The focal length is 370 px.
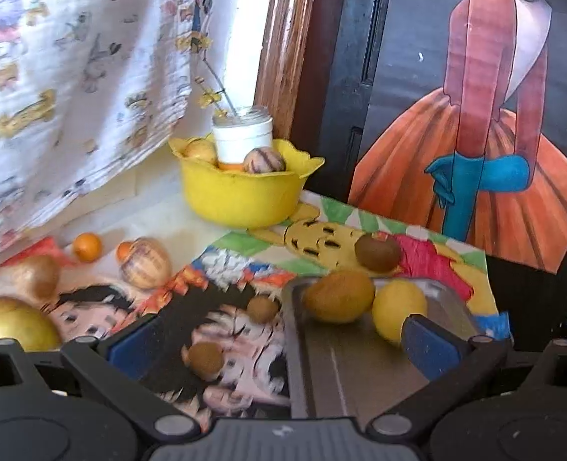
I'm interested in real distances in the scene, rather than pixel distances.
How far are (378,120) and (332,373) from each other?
635mm

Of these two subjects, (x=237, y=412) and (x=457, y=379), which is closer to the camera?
(x=457, y=379)

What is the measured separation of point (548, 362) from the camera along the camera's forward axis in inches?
2.82

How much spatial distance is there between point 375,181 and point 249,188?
0.47m

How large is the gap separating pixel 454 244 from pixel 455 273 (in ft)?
0.29

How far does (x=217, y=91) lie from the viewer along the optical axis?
1.733 ft

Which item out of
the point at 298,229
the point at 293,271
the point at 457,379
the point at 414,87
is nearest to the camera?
the point at 457,379

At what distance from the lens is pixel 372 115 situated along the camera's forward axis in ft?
2.59

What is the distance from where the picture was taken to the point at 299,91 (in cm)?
63.7

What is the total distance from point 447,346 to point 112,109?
417 mm

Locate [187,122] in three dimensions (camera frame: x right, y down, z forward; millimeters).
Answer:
(-149, -169, 550)

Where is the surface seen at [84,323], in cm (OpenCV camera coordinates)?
(-18.0, 8.5, 29.4)

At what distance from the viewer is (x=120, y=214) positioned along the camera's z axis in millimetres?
483

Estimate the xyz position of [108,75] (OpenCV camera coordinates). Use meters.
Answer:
(-0.201, -0.177, 0.367)

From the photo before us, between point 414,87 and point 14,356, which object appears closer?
point 14,356

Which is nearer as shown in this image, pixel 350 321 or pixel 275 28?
pixel 350 321

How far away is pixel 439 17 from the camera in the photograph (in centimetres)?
66.1

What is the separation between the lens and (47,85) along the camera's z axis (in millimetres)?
264

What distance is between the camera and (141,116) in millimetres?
421

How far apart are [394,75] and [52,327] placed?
2.543 feet

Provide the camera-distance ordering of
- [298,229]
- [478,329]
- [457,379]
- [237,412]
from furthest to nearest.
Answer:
[298,229], [478,329], [237,412], [457,379]

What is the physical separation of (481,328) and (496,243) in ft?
1.84

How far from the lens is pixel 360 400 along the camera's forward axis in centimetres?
27.5
